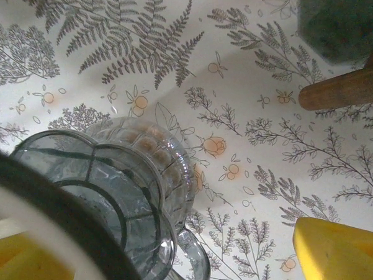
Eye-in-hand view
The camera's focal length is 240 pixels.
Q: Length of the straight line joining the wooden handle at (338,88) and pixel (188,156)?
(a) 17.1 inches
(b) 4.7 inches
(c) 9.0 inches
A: b
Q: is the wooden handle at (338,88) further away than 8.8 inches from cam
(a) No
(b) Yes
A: a
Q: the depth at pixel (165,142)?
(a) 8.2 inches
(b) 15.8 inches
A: a
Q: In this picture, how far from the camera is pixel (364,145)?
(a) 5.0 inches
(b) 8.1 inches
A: b
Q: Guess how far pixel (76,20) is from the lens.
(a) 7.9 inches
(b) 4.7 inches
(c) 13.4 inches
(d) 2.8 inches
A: a
